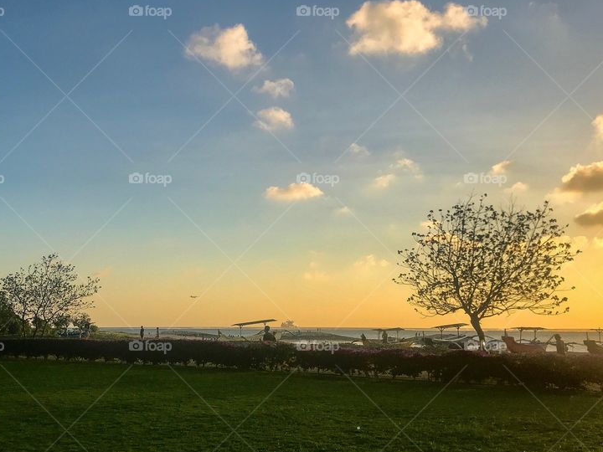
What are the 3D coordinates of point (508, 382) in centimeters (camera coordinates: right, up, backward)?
(781, -594, -2184)

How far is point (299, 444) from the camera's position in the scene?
38.5 feet

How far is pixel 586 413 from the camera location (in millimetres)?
15366

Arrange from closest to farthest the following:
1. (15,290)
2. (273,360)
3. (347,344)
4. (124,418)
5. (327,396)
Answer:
(124,418) < (327,396) < (273,360) < (347,344) < (15,290)

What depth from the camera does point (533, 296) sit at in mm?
29424

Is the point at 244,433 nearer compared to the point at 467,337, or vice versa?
the point at 244,433

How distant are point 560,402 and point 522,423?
4.51m

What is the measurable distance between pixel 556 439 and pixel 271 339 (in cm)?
2345

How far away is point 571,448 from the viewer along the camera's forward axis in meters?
11.4

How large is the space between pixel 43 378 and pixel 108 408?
9447 mm

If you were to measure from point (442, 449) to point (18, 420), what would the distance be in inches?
393

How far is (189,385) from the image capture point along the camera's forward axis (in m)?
21.9

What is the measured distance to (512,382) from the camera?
71.3 feet

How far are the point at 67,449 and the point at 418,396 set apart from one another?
37.8 feet

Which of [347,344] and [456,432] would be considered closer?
[456,432]

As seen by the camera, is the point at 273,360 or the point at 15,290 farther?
the point at 15,290

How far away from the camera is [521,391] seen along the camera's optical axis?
2020cm

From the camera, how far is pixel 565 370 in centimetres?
2051

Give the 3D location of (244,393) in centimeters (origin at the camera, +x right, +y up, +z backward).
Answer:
(-189, -565, -1944)

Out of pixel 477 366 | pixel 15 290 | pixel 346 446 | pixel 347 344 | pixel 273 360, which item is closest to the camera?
pixel 346 446

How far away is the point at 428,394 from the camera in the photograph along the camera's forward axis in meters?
19.5

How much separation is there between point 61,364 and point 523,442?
27.3 meters

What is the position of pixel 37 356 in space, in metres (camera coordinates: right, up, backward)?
(-17.11, -8.52, -37.56)
